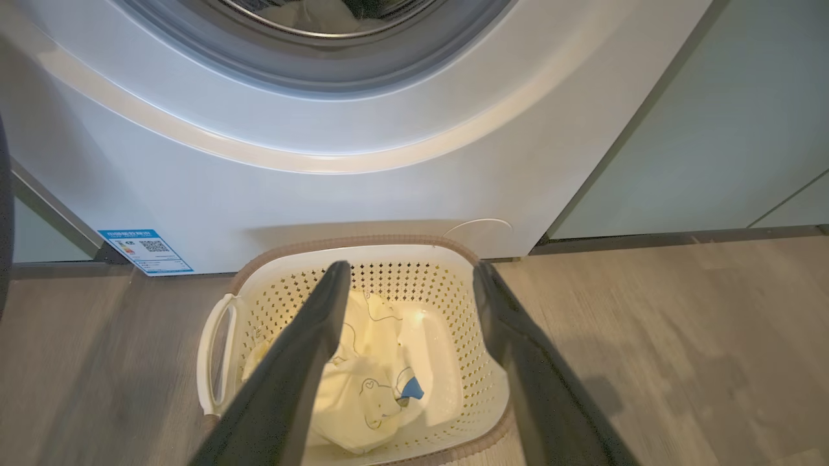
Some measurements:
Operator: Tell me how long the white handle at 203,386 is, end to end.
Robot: 10.0 cm.
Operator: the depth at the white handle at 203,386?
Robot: 26.3 cm.
